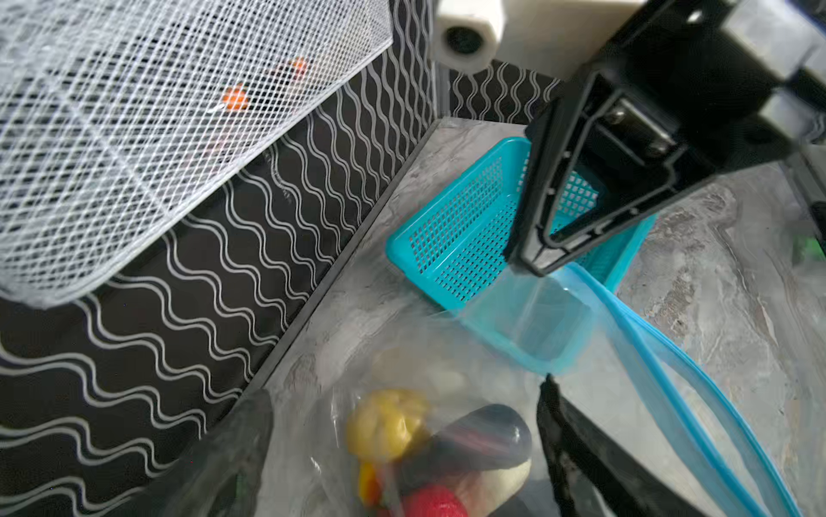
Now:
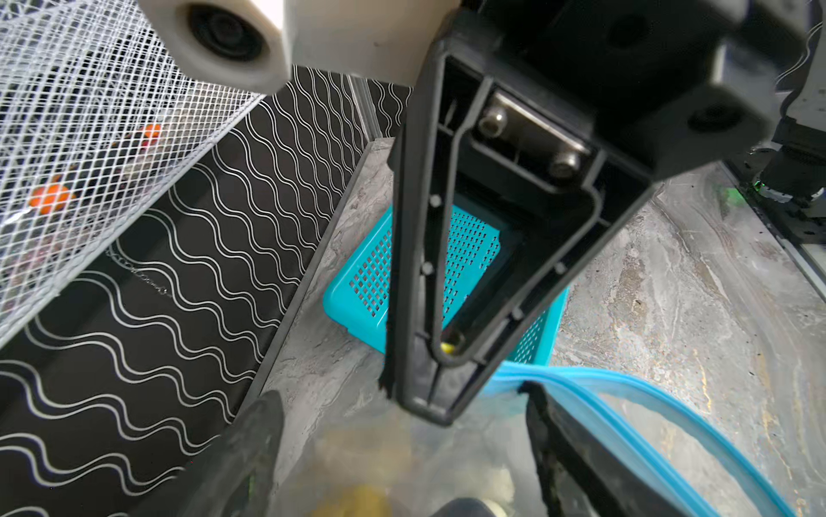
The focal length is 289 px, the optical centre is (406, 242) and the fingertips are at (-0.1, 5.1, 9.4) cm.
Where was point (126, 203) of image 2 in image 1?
[281, 118]
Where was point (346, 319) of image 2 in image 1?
[403, 265]
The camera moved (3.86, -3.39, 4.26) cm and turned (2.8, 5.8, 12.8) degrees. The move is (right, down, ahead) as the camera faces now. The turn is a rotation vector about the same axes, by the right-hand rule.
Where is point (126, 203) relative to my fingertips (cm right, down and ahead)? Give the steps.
Same point in image 1: (281, 118)
Lens distortion: small
Without the rotation = (281, 118) rotated by (-2.8, -5.8, -12.8) degrees = (223, 163)
Disparity in x = 223 - 126 = 97 px
Pixels from centre = 223 - 406 = -183 px
Depth = (focal length * move right - pixels from centre * move ahead) / disparity = (289 * 3.86 - (-183) * 4.26) / 97 = (1115.54 - (-779.58)) / 97 = 1895.12 / 97 = 19.5 cm
Right of the camera: about -18.9 cm
Down from the camera: about -2.4 cm
Offset = (right, down, depth) - fingertips = (-18.9, -2.4, 19.5) - (-0.1, 5.1, 9.4) = (-18.8, -7.5, 10.1) cm
Is that point where the fingertips would close? no
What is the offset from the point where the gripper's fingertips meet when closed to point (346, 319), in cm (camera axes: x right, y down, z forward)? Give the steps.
Same point in image 1: (403, 265)
Lens distortion: small, but non-square pixels can throw off triangulation
Depth: about 33.8 cm
Right of the camera: about -7.0 cm
Down from the camera: about 8.5 cm
Offset = (right, down, depth) - fingertips = (-7.0, 8.5, 33.8) - (-0.1, 5.1, 9.4) = (-6.9, 3.4, 24.4) cm
Is that point where the fingertips would close? no
